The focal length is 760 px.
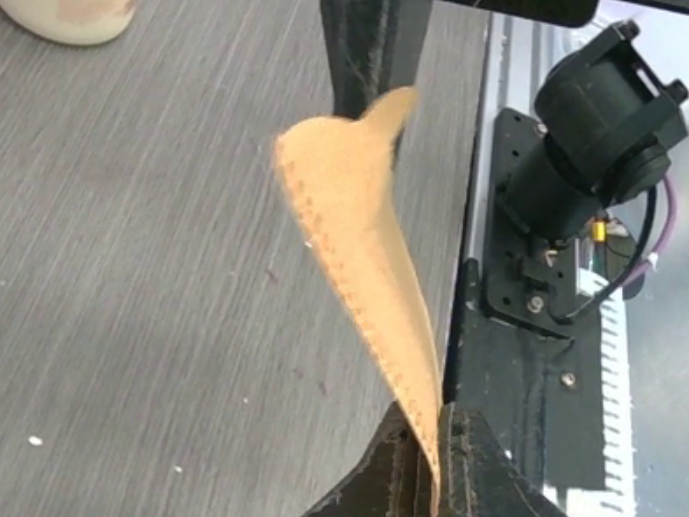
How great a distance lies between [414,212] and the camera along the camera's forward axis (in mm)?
510

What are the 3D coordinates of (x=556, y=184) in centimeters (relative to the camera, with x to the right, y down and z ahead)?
(14.0, -4.8, 48.9)

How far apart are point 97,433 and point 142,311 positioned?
0.070 meters

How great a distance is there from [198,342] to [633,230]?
0.366 metres

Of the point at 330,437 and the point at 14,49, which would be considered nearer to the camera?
the point at 330,437

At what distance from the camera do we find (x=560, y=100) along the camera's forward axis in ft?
1.456

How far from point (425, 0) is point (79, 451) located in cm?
28.1

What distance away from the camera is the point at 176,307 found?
16.20 inches

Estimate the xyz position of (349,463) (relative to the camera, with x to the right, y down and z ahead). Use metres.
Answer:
(0.003, 0.108, 0.394)

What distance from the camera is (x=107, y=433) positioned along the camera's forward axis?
0.362 meters

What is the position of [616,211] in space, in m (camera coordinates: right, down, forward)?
(0.221, -0.039, 0.597)

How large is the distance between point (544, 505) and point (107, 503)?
296 mm

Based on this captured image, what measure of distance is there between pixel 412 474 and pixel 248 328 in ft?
1.061

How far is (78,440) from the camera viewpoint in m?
0.356

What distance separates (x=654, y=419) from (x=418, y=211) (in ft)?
0.703

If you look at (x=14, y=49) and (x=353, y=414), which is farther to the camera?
(x=14, y=49)

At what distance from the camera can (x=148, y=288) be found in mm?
413

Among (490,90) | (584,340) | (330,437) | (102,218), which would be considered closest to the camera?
(330,437)

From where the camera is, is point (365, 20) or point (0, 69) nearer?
point (365, 20)

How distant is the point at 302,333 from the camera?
429 mm

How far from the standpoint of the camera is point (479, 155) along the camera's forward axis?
1.858 feet

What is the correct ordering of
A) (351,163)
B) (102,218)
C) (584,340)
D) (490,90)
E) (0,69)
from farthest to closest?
1. (490,90)
2. (584,340)
3. (0,69)
4. (102,218)
5. (351,163)

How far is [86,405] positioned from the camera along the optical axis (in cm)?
36.7
